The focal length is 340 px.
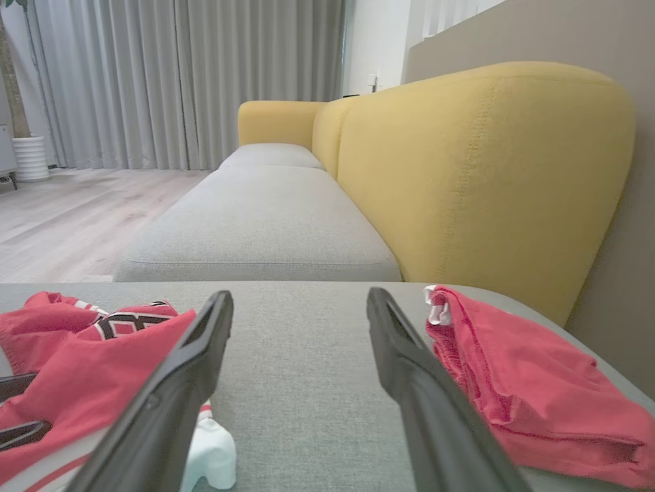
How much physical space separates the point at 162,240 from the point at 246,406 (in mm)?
498

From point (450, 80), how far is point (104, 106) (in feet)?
12.001

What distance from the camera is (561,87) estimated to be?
533 mm

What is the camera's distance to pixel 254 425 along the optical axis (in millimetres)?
222

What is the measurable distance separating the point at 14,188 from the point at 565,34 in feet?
10.869

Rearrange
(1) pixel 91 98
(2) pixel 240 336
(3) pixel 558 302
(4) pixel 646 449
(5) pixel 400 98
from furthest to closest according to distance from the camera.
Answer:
(1) pixel 91 98 → (5) pixel 400 98 → (3) pixel 558 302 → (2) pixel 240 336 → (4) pixel 646 449

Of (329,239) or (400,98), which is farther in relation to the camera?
(400,98)

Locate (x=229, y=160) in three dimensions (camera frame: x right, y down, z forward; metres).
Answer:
(-0.561, -0.488, 1.916)

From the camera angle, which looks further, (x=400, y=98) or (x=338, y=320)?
(x=400, y=98)

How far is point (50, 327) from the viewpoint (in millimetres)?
208

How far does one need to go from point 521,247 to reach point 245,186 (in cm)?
74.9

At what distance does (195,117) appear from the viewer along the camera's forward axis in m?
3.366

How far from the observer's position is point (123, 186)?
2.645m

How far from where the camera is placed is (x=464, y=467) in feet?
0.181

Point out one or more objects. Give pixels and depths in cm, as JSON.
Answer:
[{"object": "red cloth", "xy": [513, 383], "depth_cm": 23.3}, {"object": "garment", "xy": [84, 363], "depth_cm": 17.4}]

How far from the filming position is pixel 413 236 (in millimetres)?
675

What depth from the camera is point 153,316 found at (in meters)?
0.227

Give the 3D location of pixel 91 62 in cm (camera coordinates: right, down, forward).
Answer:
(-223.9, -174.9, 306.5)
